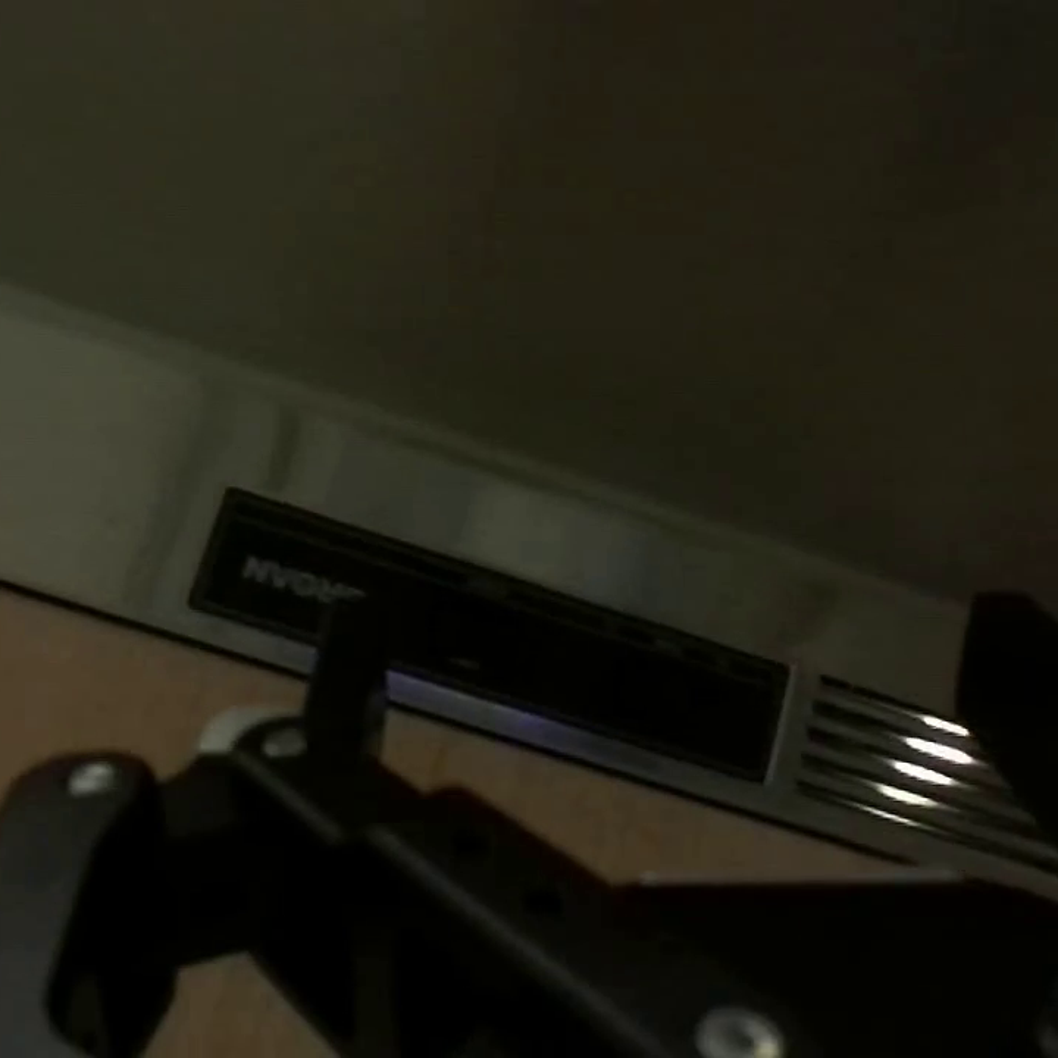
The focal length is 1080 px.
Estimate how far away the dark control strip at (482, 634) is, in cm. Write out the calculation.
Real span ≈ 15.0 cm
Edges: (207, 546), (776, 729)
Span in pixels = √((776 - 207)² + (729 - 546)²) = 598 px
Depth = focal length · real span / span in pixels = 1080 · 15.0 / 598 = 27.1 cm
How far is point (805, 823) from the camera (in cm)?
27.5
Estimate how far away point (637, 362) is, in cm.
22.9
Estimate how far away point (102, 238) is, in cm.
23.7
